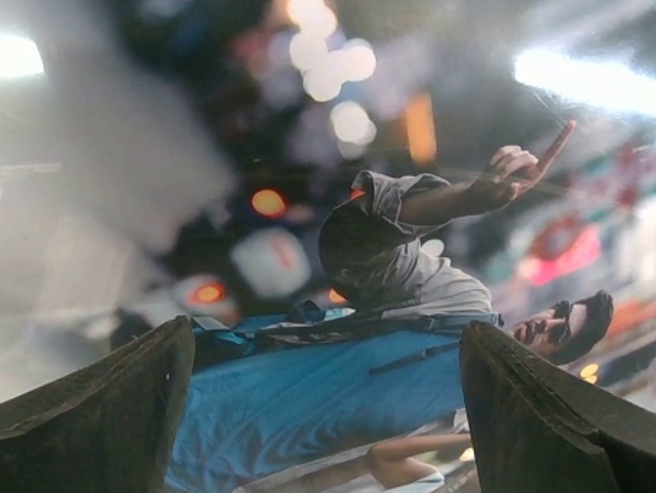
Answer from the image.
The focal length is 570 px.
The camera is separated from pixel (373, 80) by 137 millimeters.
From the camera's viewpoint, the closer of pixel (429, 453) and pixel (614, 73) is pixel (614, 73).
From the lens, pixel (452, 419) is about 238 millimeters away.
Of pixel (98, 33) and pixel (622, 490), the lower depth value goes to pixel (622, 490).
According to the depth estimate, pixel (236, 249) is 158 millimeters from the camera.
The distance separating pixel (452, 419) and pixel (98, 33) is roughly 196 millimeters.
